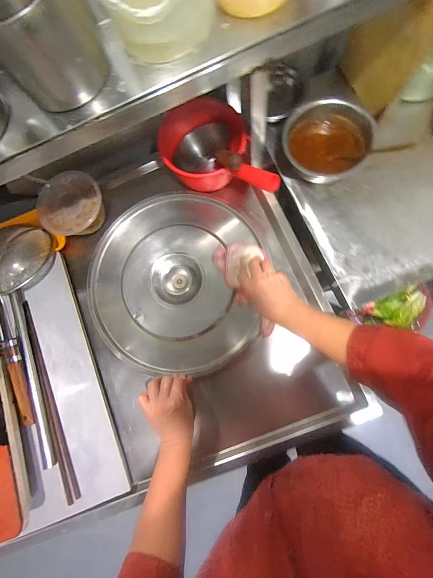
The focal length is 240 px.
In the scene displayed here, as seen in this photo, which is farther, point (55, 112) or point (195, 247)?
point (195, 247)

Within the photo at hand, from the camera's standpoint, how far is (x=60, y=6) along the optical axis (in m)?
0.252

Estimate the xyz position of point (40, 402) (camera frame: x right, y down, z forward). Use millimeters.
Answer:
(-370, 239, 511)

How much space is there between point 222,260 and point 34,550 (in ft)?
6.178

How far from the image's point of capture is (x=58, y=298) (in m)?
0.556

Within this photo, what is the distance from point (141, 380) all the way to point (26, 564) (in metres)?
1.620

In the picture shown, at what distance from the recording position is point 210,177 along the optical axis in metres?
0.522

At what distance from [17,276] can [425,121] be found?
93.0cm

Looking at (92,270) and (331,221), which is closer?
(331,221)

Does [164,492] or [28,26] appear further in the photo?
[164,492]

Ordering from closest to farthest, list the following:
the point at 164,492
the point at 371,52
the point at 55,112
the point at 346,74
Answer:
the point at 55,112, the point at 164,492, the point at 371,52, the point at 346,74

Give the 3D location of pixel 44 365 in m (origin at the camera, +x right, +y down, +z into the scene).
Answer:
(-0.378, 0.169, 0.533)

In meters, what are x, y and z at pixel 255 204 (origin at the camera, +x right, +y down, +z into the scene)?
(0.086, -0.188, 0.542)

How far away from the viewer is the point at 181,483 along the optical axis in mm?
388

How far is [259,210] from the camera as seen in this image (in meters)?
0.537

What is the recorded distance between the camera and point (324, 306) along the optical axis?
0.478 metres

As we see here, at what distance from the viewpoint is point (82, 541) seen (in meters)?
1.420

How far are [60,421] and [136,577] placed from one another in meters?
0.315

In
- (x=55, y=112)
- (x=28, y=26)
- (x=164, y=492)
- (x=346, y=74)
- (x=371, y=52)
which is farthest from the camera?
(x=346, y=74)

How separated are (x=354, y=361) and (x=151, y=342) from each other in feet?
1.315

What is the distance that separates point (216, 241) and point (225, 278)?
8.4 cm

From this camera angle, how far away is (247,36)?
353 mm

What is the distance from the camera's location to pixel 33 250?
22.66 inches
